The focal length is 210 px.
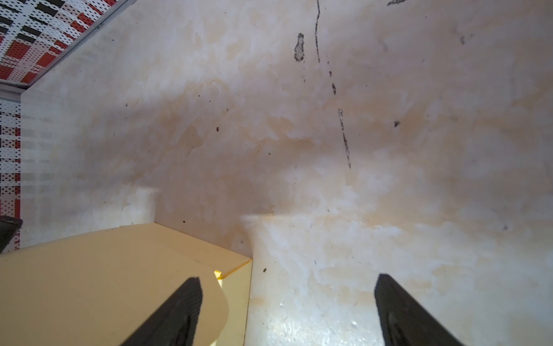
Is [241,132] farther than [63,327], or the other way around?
[241,132]

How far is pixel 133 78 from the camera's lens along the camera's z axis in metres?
0.30

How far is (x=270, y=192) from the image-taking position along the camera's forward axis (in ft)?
0.61

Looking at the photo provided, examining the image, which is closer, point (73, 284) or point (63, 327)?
point (63, 327)

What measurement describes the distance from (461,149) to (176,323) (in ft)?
0.55

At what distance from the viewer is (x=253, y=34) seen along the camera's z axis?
7.80 inches

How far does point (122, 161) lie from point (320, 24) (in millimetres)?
303

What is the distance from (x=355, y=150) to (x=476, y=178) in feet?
0.23

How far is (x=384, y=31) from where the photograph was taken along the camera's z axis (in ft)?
0.47

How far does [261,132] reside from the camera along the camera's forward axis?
192 millimetres

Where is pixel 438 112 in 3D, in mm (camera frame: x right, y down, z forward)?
(100, -35, 127)

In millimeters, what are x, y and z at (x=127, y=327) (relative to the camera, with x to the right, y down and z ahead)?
(-74, 72, 110)

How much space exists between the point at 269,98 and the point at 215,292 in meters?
0.15

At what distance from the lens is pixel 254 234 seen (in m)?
0.19

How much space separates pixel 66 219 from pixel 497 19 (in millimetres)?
599

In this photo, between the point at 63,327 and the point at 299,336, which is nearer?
the point at 63,327

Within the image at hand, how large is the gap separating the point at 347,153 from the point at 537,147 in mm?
98

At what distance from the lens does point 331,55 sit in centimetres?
16.1

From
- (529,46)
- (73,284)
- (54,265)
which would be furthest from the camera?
(54,265)

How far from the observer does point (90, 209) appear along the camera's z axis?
35.4 cm

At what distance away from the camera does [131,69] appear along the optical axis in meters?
0.30

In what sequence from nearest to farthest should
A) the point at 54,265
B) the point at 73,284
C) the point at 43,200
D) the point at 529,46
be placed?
the point at 529,46 < the point at 73,284 < the point at 54,265 < the point at 43,200

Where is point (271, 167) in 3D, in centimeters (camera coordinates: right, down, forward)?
(-0.3, -0.5, 18.6)
